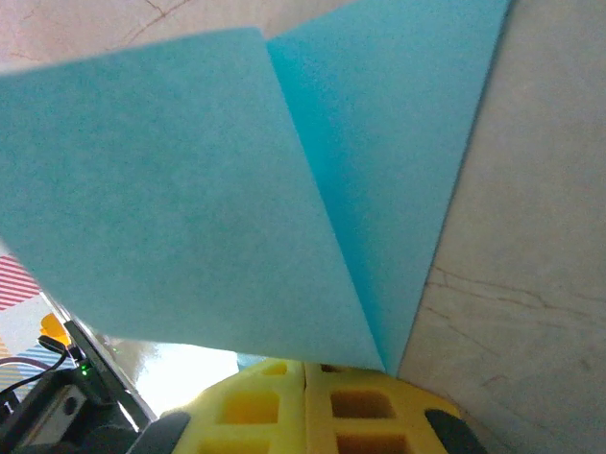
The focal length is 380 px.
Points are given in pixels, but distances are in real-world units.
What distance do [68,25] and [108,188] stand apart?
0.302 feet

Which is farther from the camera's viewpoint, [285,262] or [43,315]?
[43,315]

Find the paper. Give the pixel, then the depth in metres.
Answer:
(170, 189), 0.063 metres

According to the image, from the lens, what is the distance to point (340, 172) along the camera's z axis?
0.200ft

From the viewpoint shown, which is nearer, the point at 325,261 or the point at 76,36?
the point at 325,261

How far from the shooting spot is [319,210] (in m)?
0.063

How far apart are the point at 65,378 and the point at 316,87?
0.482ft

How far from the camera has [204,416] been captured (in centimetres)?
6.3

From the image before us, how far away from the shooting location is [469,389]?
0.062 meters

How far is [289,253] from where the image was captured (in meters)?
0.064

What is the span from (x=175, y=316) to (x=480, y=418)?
0.057m

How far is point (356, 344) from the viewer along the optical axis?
72 mm

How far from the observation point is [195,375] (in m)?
0.170

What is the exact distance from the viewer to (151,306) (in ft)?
0.238

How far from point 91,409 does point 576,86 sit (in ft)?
0.580

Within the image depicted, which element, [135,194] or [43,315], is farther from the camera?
[43,315]

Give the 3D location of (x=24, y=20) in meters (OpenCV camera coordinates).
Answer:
(-0.111, -0.083, 0.149)

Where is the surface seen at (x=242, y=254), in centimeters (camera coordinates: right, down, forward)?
(-1.0, 0.5, 6.5)
